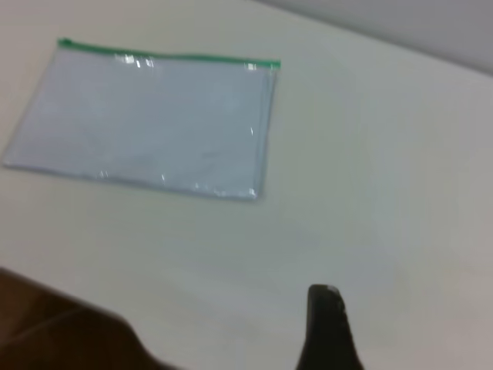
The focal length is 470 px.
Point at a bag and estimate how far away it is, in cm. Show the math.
Position in the image: (154, 116)
Edge pixels: (32, 100), (267, 132)
Span in pixels = √((267 - 32)² + (132 - 100)²) = 237 px
True span ≈ 30.5 cm
Depth = focal length × true span / span in pixels = 470 × 30.5 / 237 = 60.5 cm
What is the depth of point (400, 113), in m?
0.659
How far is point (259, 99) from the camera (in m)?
0.648
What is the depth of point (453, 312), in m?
0.508
